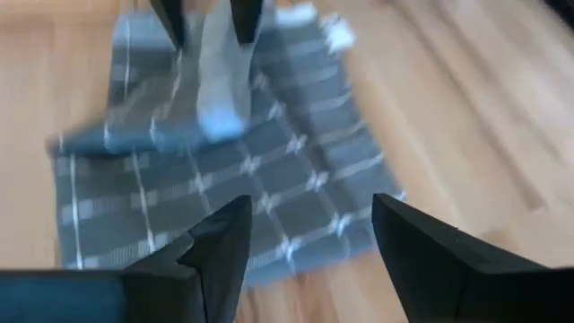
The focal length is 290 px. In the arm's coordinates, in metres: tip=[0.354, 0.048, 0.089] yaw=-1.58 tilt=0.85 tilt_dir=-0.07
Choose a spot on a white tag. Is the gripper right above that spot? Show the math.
White tag: pixel (335, 26)
Going straight down, the gripper lands at: (293, 252)
Offset right in the image ~ 0.043 m
Offset up in the image ~ 0.215 m
Image right, in the arm's axes = (cos(yaw), sin(yaw)) = (cos(-1.58), sin(-1.58)) = (-0.009, -1.000)
Image up, in the arm's axes = (-sin(yaw), cos(yaw)) = (1.000, -0.009)
Move = offset right * image right + offset up * image up = 0.043 * (-0.009, -1.000) + 0.215 * (1.000, -0.009) = (0.215, -0.045) m
New position = tip + move = (0.354, 0.048) + (0.215, -0.045) = (0.569, 0.003) m
Length of the move = sqrt(0.215**2 + (-0.045)**2) = 0.220 m
Lined up (within 0.02 m)? 0.220 >= 0.02, so no
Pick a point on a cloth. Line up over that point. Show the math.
Cloth: pixel (146, 178)
Going straight down, the gripper lands at: (293, 252)
Offset right in the image ~ -0.100 m
Offset up in the image ~ 0.047 m
Image right, in the arm's axes = (cos(yaw), sin(yaw)) = (cos(-1.58), sin(-1.58)) = (-0.009, -1.000)
Image up, in the arm's axes = (-sin(yaw), cos(yaw)) = (1.000, -0.009)
Move = offset right * image right + offset up * image up = -0.100 * (-0.009, -1.000) + 0.047 * (1.000, -0.009) = (0.048, 0.100) m
New position = tip + move = (0.354, 0.048) + (0.048, 0.100) = (0.402, 0.148) m
Length of the move = sqrt(0.048**2 + 0.100**2) = 0.111 m
Already lined up (within 0.02 m)? 0.111 >= 0.02, so no
